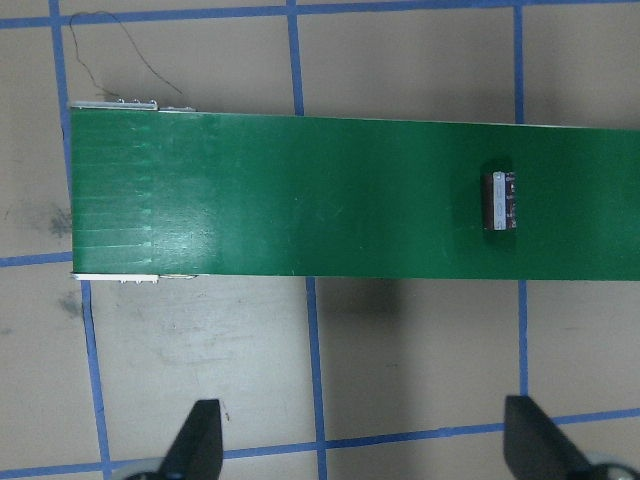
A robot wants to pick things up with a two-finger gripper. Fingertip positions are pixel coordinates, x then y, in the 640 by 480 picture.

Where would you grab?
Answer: [[476, 202], [520, 199]]

